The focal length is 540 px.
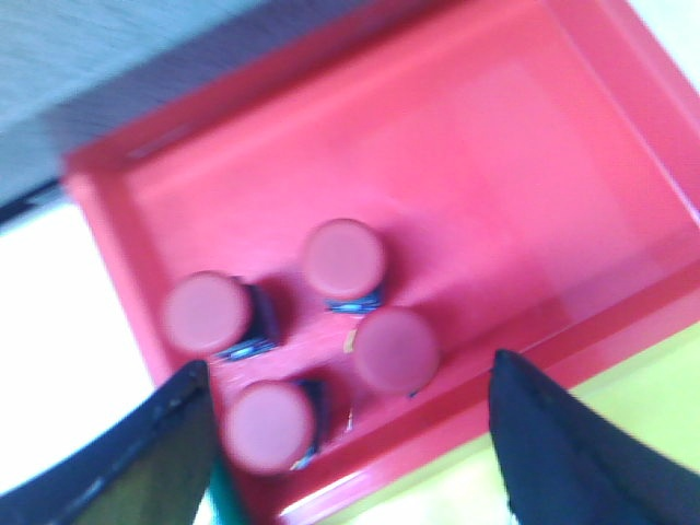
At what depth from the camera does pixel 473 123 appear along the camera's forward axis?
0.328 m

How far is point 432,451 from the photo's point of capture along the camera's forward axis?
0.864 feet

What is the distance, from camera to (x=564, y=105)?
32.4cm

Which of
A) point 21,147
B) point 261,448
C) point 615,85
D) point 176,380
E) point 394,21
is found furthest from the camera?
point 394,21

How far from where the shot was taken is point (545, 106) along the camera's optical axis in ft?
1.068

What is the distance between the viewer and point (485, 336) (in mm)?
299

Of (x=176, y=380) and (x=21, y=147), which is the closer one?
(x=176, y=380)

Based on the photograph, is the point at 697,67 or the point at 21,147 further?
the point at 697,67

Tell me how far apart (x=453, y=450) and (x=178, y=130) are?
24.0 cm

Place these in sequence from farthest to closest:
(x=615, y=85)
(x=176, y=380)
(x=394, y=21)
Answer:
(x=394, y=21), (x=615, y=85), (x=176, y=380)

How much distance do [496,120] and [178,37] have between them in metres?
0.185

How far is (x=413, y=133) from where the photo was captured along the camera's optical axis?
331 millimetres

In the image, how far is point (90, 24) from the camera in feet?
0.805

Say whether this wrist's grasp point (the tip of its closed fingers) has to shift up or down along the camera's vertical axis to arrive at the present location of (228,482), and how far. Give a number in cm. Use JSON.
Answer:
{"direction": "down", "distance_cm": 7.2}

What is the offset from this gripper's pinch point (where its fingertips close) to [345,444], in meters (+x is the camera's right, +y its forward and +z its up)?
(-0.004, 0.176, -0.073)

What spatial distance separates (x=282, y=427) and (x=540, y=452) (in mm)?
157

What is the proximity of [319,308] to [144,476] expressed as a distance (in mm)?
236

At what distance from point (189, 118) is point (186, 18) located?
0.258 ft

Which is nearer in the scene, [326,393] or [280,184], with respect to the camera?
[326,393]

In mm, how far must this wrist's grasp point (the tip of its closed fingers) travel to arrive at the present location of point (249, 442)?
130

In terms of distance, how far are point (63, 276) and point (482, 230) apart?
0.847ft

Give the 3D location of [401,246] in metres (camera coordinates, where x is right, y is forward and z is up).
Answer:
(0.033, 0.316, 0.002)

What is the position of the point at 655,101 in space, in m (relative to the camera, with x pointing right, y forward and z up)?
(0.170, 0.299, 0.082)

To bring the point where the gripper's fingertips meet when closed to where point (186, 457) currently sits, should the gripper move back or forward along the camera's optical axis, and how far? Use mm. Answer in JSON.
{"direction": "back", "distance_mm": 22}

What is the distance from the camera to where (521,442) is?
9.7 cm

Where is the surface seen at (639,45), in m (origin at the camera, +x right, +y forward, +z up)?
(0.161, 0.299, 0.112)

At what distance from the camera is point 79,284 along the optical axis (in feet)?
1.103
